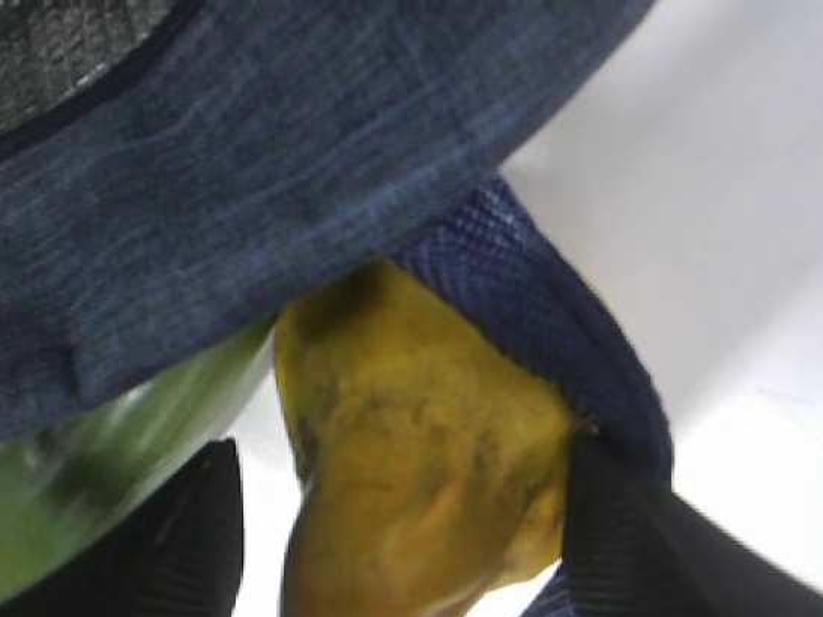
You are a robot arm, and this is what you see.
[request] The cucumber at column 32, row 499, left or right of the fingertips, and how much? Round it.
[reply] 6 cm to the left.
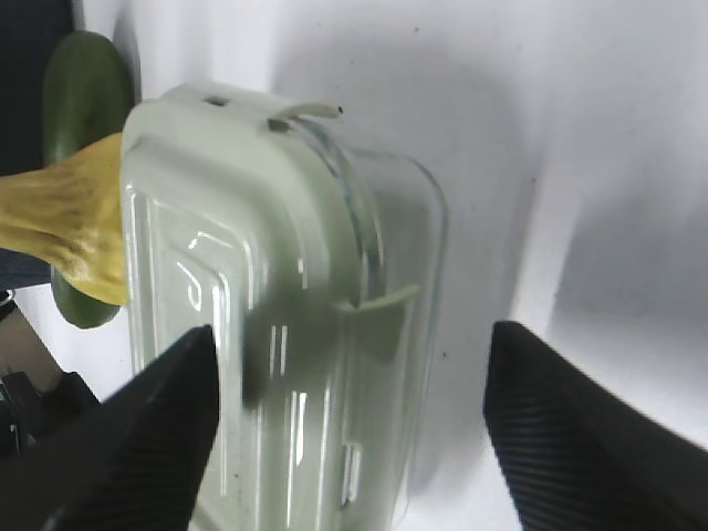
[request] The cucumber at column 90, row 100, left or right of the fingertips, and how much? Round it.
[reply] 13 cm to the left.
